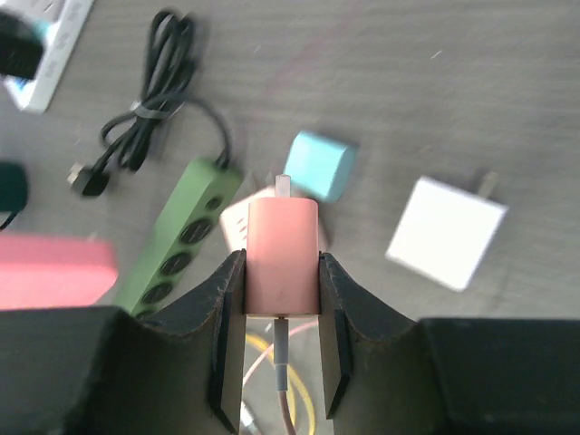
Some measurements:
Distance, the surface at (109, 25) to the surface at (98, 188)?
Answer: Straight line: 19.5 cm.
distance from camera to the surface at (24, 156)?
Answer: 54.0 cm.
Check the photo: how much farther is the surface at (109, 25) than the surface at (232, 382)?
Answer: Depth difference is 31.1 cm.
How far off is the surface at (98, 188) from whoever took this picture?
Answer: Estimated at 42.7 cm.
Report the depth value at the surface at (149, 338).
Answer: About 4.5 cm.
